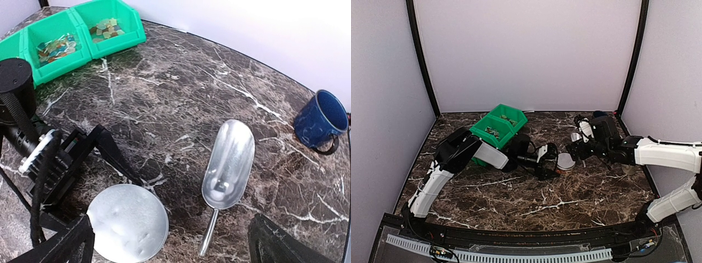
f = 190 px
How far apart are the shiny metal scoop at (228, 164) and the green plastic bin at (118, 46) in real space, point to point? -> around 30 centimetres
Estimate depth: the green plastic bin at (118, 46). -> around 34 centimetres
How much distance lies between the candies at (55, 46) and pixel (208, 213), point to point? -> around 48 centimetres
